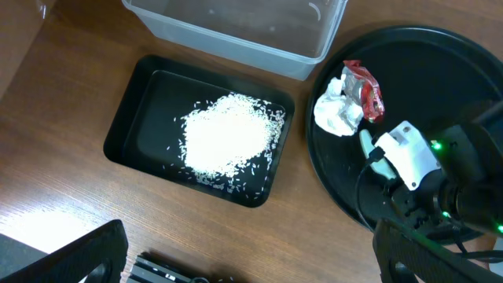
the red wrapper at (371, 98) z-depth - 39.5 cm
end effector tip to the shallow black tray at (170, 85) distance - 40.5 cm
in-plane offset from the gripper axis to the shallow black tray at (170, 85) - Left: 14.5 cm, down: 3.6 cm
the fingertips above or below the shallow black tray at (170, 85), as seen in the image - Below
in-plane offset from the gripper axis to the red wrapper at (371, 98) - Right: 18.5 cm, down: 4.1 cm
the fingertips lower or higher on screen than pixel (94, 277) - Higher
